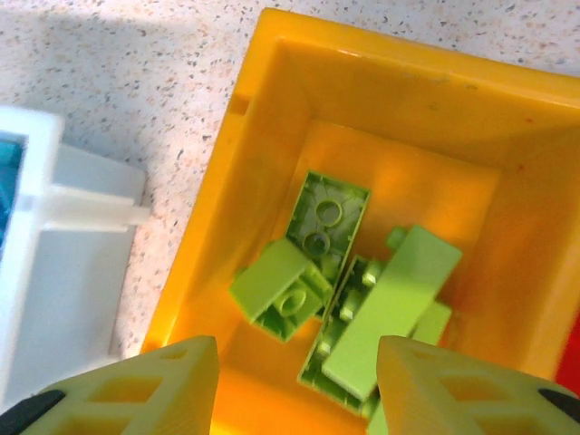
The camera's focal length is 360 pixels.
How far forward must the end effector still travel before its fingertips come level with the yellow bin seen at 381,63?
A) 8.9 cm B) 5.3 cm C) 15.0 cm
B
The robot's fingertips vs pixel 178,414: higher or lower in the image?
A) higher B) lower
A
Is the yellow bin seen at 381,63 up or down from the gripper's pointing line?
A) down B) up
B
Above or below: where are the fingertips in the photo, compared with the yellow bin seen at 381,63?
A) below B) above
A
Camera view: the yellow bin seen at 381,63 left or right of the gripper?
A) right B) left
A
